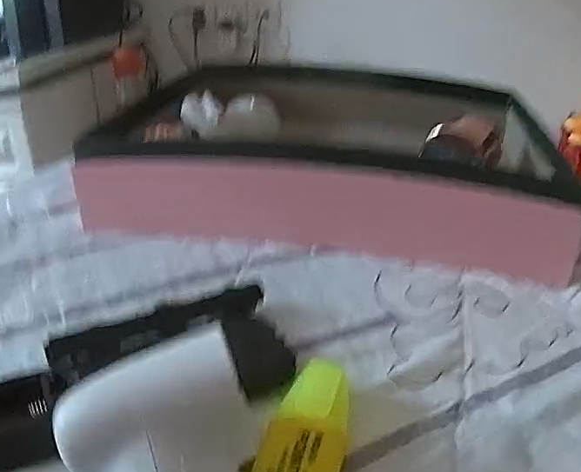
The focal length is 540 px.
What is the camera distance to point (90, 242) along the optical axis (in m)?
0.296

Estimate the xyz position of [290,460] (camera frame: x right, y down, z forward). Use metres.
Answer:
(0.000, 0.066, 0.148)

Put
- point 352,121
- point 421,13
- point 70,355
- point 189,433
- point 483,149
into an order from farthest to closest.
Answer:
point 421,13 > point 352,121 > point 483,149 > point 70,355 > point 189,433

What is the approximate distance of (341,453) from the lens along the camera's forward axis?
15.4 centimetres

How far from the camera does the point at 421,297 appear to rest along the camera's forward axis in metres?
0.247

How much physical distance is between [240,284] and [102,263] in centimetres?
8.8

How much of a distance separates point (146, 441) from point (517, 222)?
8.24 inches

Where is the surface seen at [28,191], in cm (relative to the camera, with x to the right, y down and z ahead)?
(-19.1, -4.3, 36.6)

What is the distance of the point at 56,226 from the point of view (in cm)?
31.7

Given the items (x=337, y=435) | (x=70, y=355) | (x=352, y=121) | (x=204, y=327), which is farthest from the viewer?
(x=352, y=121)

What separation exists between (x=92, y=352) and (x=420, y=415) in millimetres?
125

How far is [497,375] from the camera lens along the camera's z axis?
0.653ft

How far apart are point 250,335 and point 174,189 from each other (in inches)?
4.45

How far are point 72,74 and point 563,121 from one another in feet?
3.824

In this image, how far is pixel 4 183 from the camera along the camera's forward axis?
3.526 ft

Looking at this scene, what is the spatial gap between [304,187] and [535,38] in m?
1.180

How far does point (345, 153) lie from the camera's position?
26.2 cm

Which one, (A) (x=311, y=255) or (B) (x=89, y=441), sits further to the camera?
(A) (x=311, y=255)

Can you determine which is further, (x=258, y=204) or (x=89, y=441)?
(x=258, y=204)

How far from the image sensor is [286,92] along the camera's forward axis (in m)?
0.480

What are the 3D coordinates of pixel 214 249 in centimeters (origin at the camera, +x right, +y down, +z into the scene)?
(-4.0, 0.7, 28.5)

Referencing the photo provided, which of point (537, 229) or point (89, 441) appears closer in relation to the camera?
point (89, 441)

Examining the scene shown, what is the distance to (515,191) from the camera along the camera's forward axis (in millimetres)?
251
